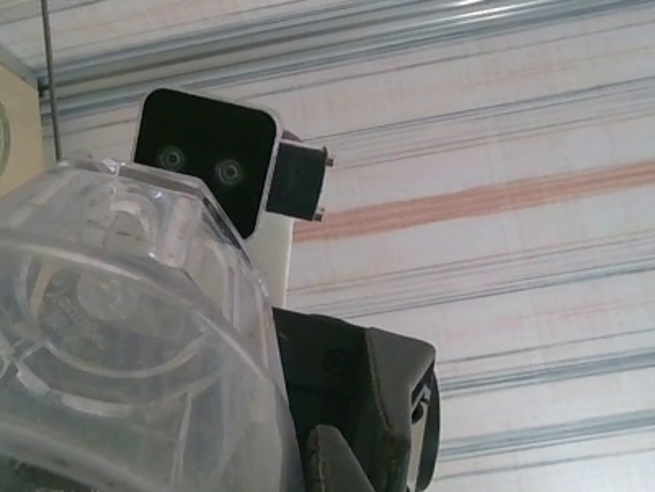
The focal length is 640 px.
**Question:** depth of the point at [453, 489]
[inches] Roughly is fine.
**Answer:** around 31in

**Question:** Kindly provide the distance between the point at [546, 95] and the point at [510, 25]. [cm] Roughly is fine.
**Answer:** around 10cm

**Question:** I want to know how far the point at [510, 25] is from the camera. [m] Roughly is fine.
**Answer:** around 0.84m

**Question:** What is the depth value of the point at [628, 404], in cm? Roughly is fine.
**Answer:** around 80cm

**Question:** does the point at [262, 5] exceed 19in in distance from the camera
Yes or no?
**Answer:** yes

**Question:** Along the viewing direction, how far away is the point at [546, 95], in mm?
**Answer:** around 836mm

